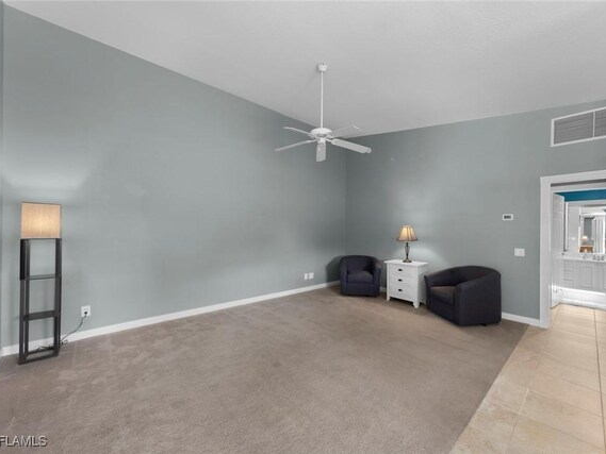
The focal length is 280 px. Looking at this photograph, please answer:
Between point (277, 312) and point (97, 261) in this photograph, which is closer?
point (97, 261)

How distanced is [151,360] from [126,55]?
3496 millimetres

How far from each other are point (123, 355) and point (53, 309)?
88 centimetres

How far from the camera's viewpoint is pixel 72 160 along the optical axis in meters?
3.10

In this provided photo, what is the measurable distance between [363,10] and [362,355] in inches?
129

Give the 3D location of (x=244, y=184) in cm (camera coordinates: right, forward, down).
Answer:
(-95, 455, -70)

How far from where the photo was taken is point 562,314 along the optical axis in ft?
14.1

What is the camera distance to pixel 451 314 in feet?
12.5

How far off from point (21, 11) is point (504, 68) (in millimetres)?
5075

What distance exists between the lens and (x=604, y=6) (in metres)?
2.12

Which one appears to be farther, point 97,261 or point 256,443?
point 97,261

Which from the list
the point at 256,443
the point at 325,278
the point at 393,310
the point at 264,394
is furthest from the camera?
the point at 325,278

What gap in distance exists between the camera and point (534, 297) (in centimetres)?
388

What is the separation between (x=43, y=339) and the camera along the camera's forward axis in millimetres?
2950

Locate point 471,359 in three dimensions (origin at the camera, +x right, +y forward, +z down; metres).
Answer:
(1.73, 2.76, 1.37)

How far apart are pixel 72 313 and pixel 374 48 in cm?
432

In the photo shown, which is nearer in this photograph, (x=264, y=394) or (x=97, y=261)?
(x=264, y=394)

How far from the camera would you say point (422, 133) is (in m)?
5.05

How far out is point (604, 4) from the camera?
2106 mm

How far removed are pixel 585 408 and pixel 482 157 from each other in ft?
11.6

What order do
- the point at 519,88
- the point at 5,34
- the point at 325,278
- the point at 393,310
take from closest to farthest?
the point at 5,34 → the point at 519,88 → the point at 393,310 → the point at 325,278

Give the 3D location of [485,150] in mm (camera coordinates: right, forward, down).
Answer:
(2971, 4359, -1250)

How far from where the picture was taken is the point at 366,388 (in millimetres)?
2275
